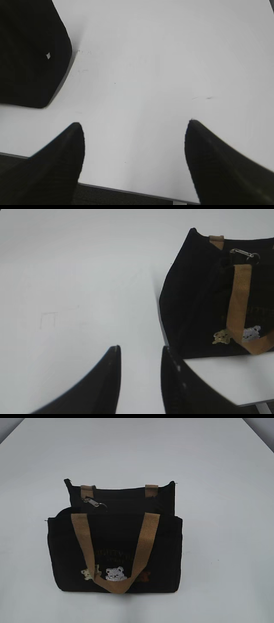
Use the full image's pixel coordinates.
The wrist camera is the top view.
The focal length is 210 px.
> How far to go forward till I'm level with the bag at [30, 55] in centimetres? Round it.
21
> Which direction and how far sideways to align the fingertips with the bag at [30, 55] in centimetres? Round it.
left: 15
